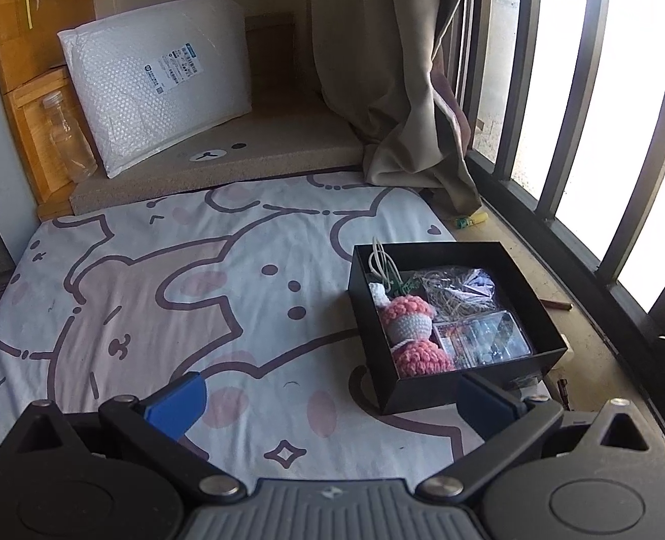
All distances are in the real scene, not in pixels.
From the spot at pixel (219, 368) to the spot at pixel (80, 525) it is 348 mm.
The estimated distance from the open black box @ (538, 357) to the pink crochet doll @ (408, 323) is 140 mm.
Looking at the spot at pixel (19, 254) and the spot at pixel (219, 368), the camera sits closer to the spot at pixel (219, 368).
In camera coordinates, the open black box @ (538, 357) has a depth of 329 mm.
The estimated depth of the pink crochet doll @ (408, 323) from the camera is 370 mm.
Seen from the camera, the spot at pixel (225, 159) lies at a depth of 627 mm.
